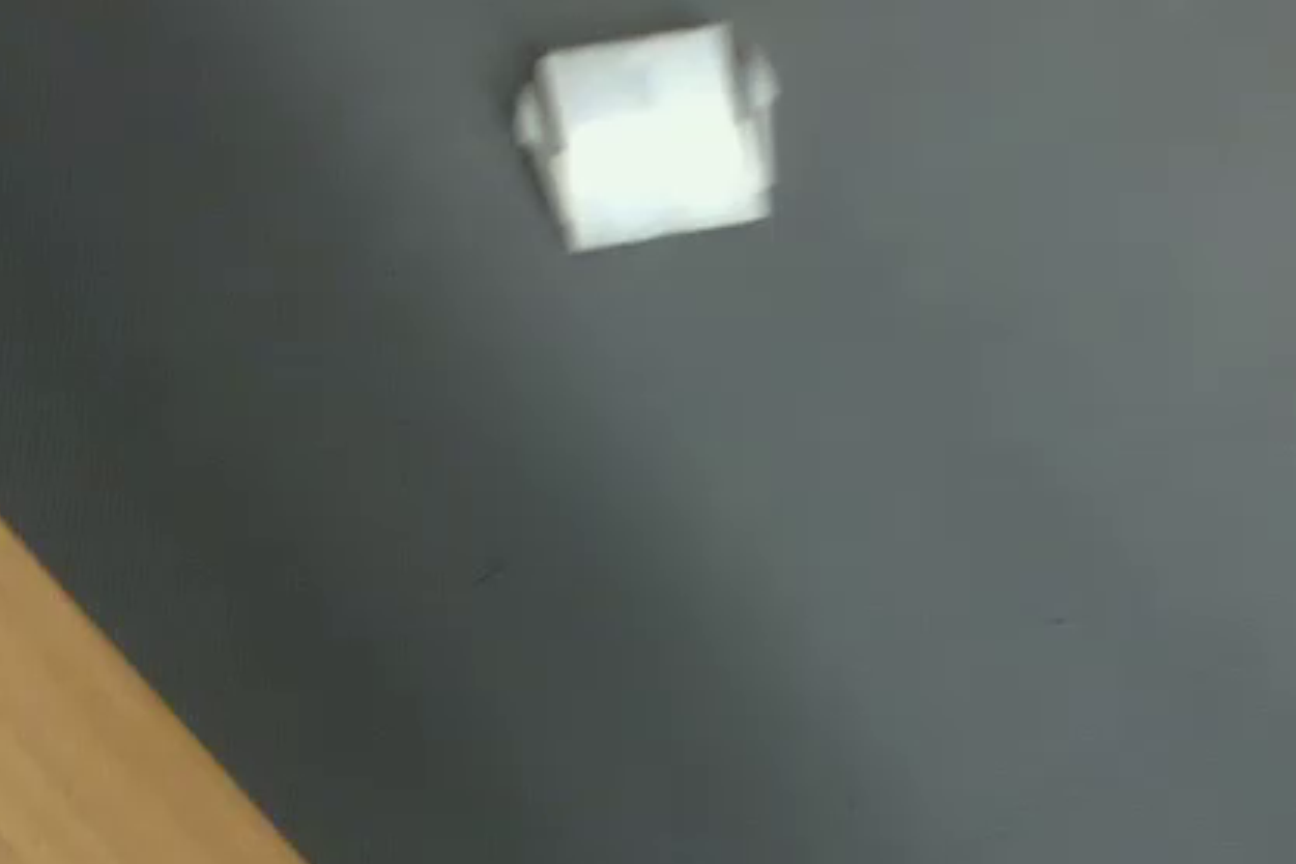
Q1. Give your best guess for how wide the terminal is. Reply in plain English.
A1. Just about 3.4 centimeters.

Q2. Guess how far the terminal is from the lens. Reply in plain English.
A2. About 24.7 centimeters.

